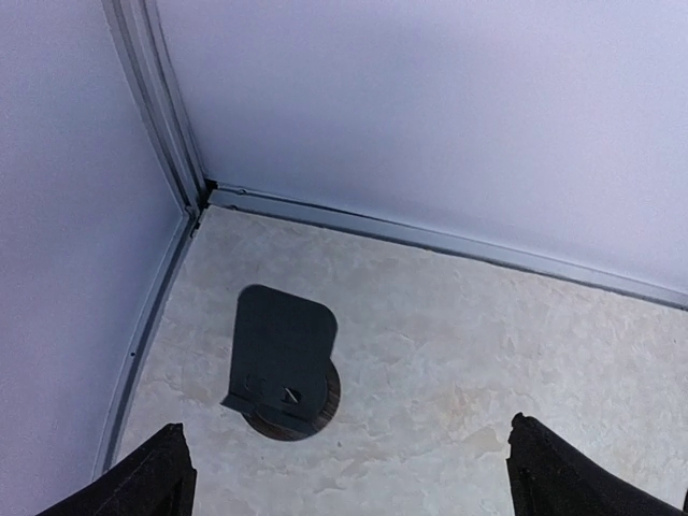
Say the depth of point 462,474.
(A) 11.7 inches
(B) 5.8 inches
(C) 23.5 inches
A
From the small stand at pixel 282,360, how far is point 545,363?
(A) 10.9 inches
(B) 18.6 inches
A
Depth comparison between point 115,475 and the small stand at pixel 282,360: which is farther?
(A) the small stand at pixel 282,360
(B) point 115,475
A
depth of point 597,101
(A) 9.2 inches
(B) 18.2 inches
A
